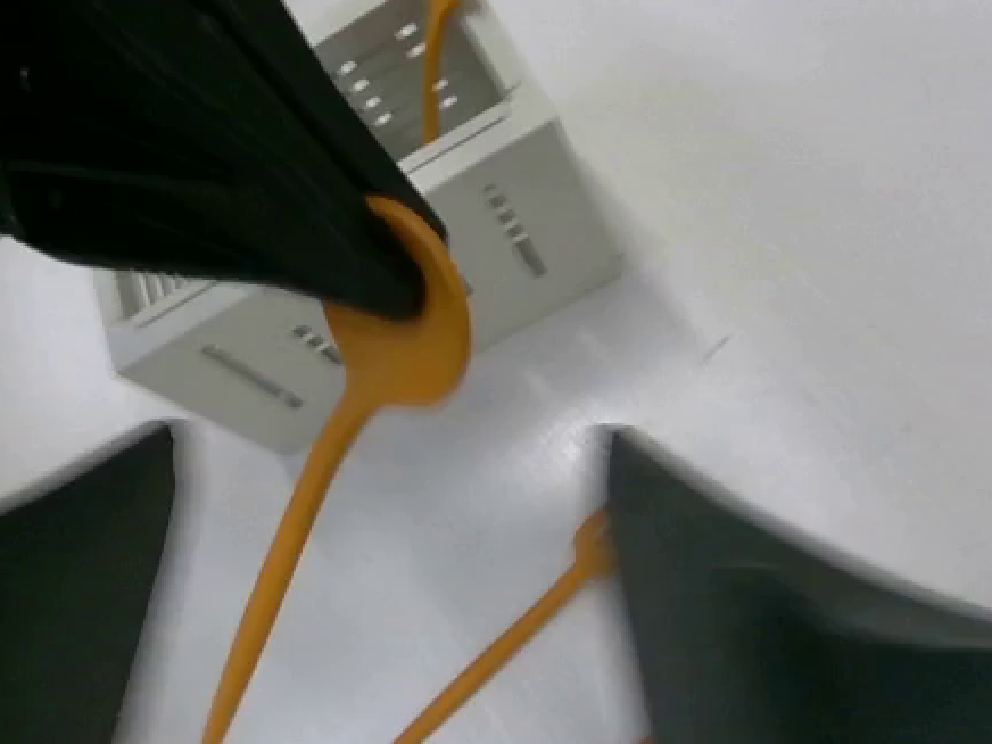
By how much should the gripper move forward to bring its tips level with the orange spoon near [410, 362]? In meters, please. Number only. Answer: 0.028
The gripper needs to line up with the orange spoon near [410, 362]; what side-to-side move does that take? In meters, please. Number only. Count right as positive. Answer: 0.003
